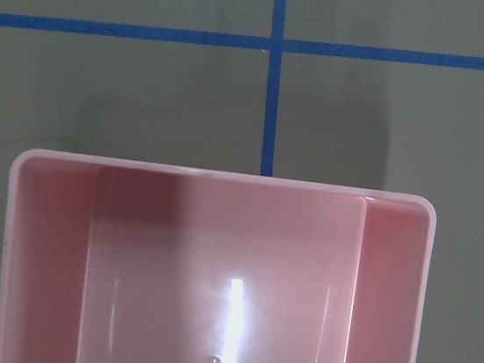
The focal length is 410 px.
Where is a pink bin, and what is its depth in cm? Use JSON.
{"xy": [153, 275], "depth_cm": 33.1}
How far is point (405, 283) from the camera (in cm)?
26.4
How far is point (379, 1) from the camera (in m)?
0.332
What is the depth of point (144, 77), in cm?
32.4
